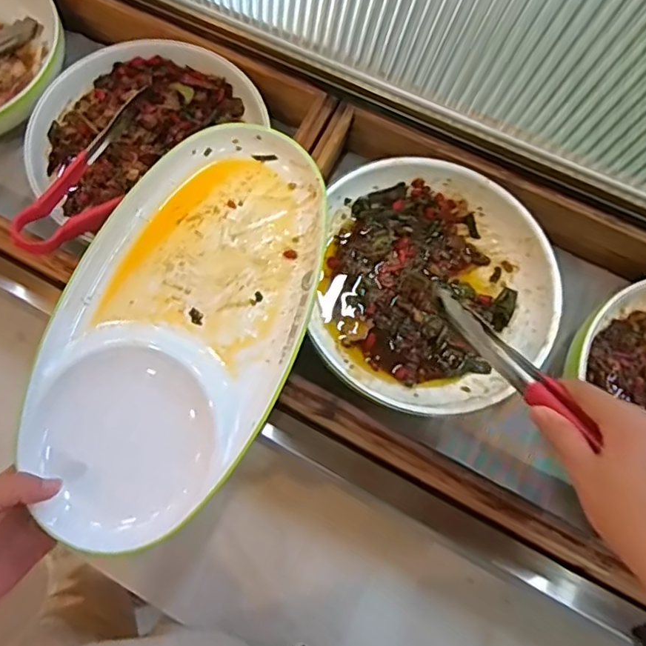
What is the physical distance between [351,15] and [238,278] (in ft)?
1.88

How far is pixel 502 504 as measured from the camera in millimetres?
493

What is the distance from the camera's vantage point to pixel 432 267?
58.8 centimetres

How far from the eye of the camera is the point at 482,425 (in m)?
0.58

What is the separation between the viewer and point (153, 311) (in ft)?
1.58

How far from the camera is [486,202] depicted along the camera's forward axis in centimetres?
59.1

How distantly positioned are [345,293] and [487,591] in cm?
34.4

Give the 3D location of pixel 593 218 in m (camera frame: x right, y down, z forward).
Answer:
(0.253, -0.104, 0.561)

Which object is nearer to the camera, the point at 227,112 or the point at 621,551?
the point at 621,551

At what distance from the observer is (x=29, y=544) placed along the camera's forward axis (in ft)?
1.44

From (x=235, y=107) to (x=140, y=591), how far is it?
20.72 inches

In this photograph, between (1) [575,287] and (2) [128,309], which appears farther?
(1) [575,287]

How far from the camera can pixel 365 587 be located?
25.81 inches

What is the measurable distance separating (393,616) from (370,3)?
2.602 ft

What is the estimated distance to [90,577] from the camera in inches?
46.93

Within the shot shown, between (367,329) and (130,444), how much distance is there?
0.24m

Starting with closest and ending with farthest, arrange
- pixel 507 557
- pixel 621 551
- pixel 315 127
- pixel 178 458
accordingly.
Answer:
1. pixel 621 551
2. pixel 178 458
3. pixel 315 127
4. pixel 507 557

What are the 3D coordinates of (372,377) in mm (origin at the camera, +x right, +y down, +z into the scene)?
(42, 46, 548)

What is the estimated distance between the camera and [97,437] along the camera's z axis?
45.5cm

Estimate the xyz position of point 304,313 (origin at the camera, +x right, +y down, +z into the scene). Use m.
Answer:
(-0.017, -0.011, 0.486)

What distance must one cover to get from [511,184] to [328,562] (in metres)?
0.44

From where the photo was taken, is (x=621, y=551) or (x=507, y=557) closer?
(x=621, y=551)

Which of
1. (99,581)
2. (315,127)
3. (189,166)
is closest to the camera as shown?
(189,166)
